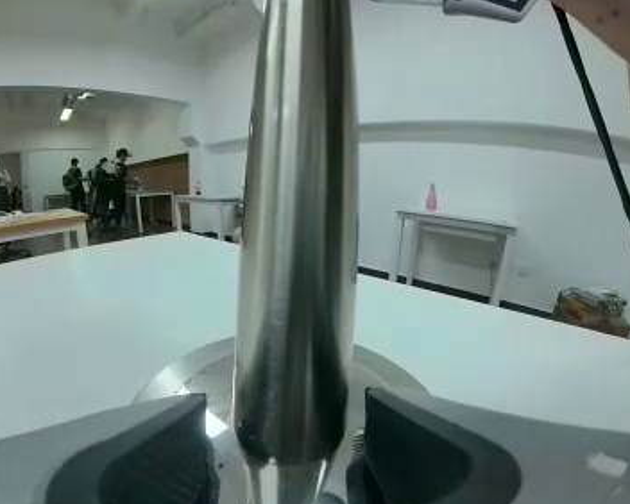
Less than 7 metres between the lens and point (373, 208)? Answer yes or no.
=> Yes.
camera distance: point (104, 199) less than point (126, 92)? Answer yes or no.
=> No.
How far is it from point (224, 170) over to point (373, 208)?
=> About 2.29 metres apart.
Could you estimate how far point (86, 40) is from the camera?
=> Estimated at 2.13 metres.
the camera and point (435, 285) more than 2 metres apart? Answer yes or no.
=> Yes.
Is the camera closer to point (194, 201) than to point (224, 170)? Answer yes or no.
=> Yes.
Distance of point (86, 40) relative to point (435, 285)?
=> It's about 4.93 metres.
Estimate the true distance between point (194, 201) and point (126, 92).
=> It comes to 1.93 metres.
